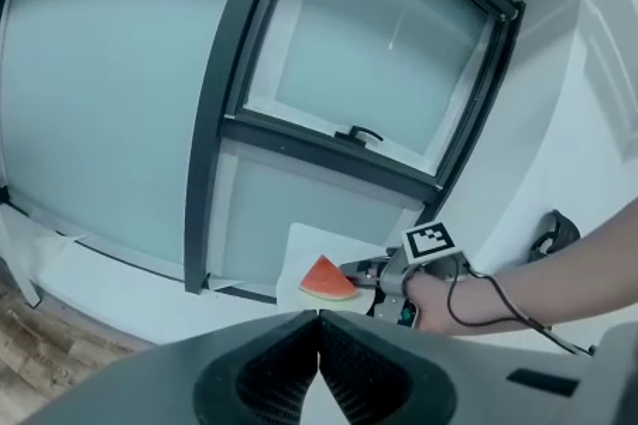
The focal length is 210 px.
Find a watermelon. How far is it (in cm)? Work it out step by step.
Pixel: (326, 280)
Endpoints: (310, 268), (341, 299)
Apparent size = sqrt((341 - 310)^2 + (299 - 268)^2) = 44 px
Physical size ≈ 6.2 cm
Depth = focal length * physical size / apparent size = 210 * 6.2 / 44 = 29.6 cm
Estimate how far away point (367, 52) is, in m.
0.61
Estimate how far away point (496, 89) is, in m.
0.58
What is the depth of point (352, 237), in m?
0.93
